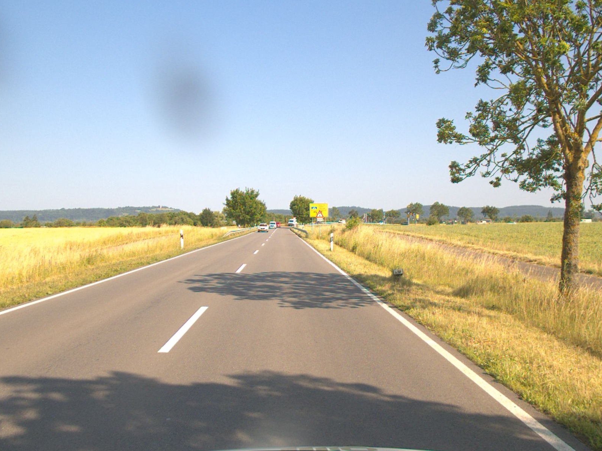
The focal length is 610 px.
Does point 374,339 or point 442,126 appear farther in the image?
point 442,126

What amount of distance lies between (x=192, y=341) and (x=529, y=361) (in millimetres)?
4162

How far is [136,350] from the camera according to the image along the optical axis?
7419mm

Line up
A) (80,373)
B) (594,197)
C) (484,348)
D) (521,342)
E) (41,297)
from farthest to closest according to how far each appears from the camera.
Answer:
1. (41,297)
2. (594,197)
3. (521,342)
4. (484,348)
5. (80,373)

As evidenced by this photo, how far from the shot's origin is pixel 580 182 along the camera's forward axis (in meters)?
11.1

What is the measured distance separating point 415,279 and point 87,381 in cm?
1384

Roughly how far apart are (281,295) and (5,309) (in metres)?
5.39

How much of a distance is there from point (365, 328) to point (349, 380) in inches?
121

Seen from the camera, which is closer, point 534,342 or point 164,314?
point 534,342

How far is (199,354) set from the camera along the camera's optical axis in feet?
23.3

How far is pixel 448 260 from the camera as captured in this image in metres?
20.9

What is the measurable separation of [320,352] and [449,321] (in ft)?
9.96

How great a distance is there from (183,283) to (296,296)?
3.93 m

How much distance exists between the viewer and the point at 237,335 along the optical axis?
8.43m

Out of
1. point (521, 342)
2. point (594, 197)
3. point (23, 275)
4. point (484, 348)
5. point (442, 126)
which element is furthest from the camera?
point (23, 275)

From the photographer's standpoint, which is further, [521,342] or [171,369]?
[521,342]

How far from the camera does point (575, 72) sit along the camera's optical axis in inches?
360

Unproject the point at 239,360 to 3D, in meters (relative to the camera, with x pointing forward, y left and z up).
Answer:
(6.90, 0.70, -1.46)

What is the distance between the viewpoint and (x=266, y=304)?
11586 millimetres

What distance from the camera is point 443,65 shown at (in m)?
10.6

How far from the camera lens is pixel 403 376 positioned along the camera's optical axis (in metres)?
6.23

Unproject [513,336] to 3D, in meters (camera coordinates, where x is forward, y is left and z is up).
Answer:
(8.50, -2.96, -1.48)

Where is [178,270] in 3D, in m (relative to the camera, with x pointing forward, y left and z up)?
(20.06, 4.05, -1.41)
